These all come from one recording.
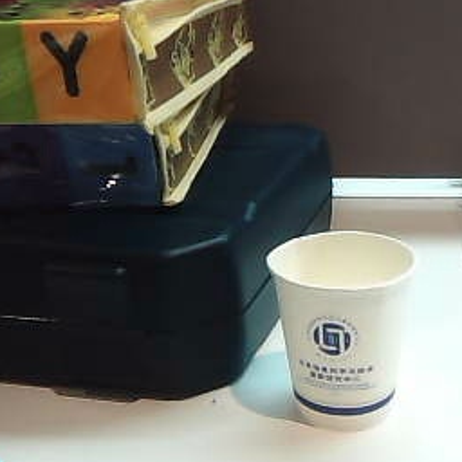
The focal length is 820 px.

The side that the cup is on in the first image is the right.
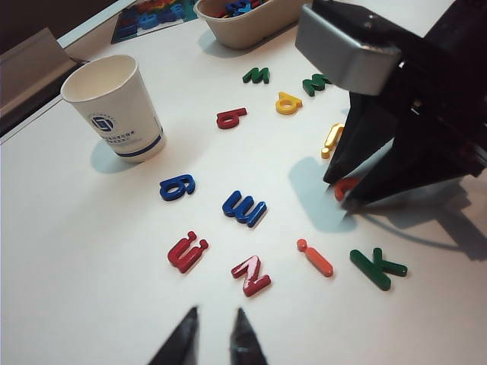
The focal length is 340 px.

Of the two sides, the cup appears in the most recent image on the left.
